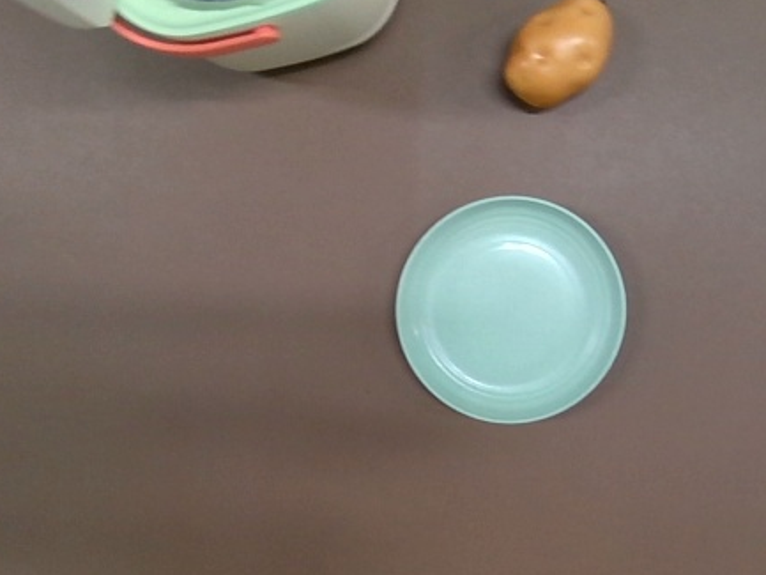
The potato seen at (559,50) measures 93 mm across.
The nearer to the camera, of the potato seen at (559,50) and the cooker seen at (237,11), is the cooker.
